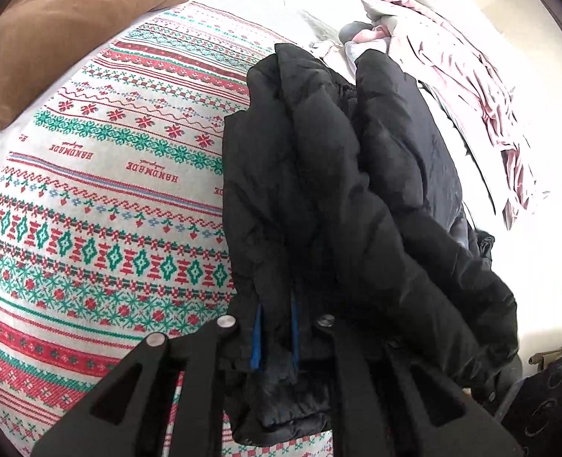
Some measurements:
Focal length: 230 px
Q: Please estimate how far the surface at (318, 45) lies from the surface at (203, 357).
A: 64.3 cm.
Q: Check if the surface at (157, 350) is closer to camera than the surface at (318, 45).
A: Yes.
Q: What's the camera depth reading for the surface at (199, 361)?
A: 6.4 cm.
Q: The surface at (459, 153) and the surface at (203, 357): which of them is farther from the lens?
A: The surface at (459, 153).
